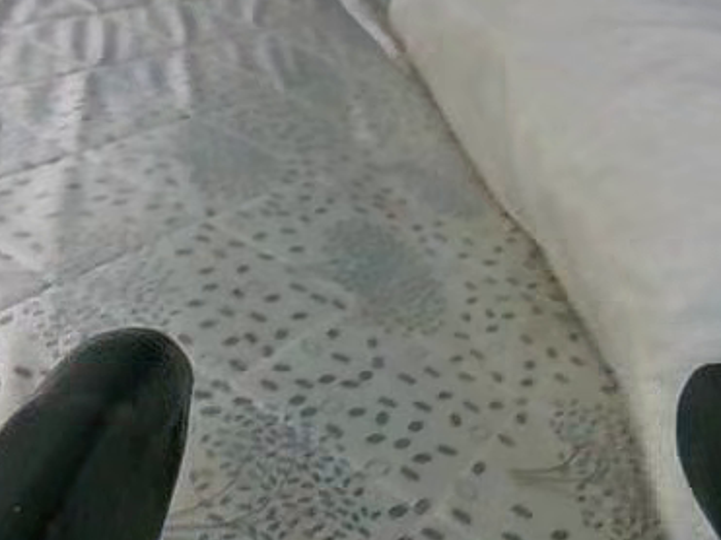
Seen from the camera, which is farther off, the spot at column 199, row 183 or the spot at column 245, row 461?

spot at column 199, row 183

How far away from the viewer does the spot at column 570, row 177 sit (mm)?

412

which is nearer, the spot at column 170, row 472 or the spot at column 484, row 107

spot at column 170, row 472

